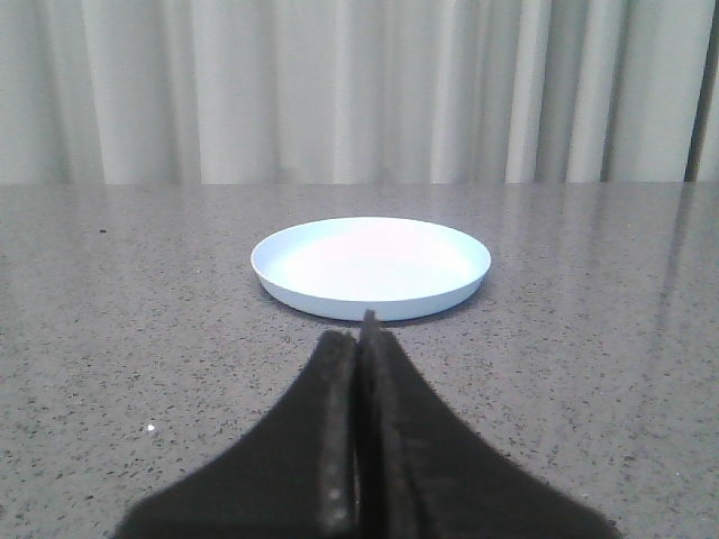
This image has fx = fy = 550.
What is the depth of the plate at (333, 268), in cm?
41.1
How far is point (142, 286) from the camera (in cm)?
42.3
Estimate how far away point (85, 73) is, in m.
0.71
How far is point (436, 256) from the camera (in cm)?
47.2
